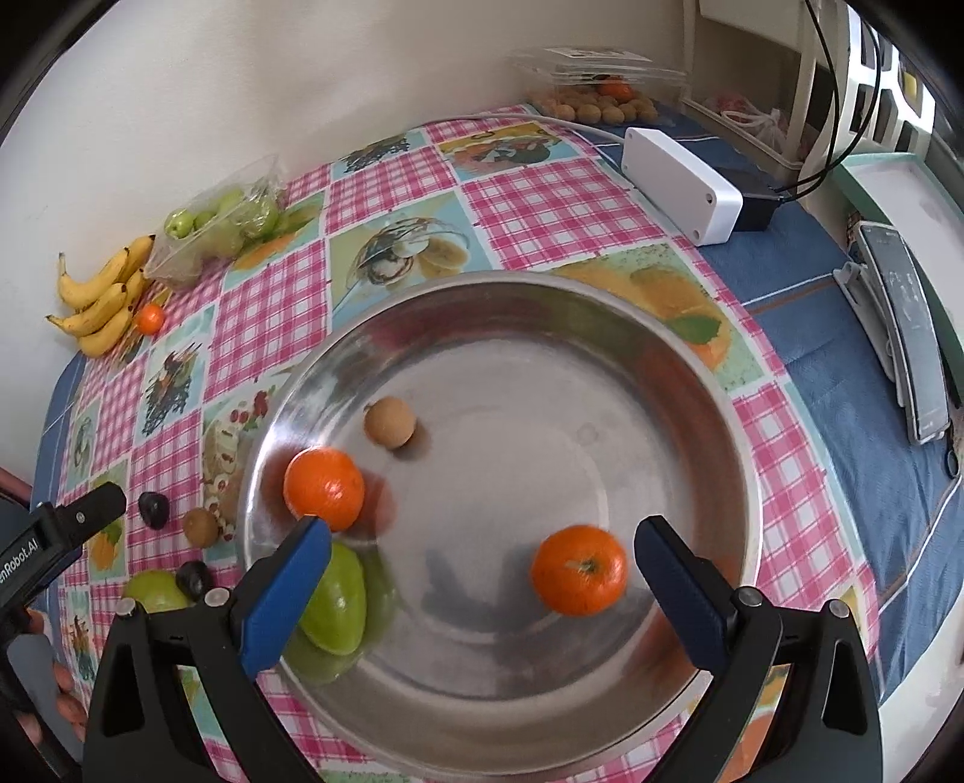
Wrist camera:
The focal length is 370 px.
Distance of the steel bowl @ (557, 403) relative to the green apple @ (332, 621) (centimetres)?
14.5 centimetres
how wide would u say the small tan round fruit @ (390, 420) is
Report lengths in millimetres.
24 millimetres
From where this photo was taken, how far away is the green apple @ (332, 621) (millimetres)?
129 millimetres
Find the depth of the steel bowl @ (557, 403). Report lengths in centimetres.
18.0 centimetres
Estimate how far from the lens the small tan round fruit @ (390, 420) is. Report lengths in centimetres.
16.9 centimetres
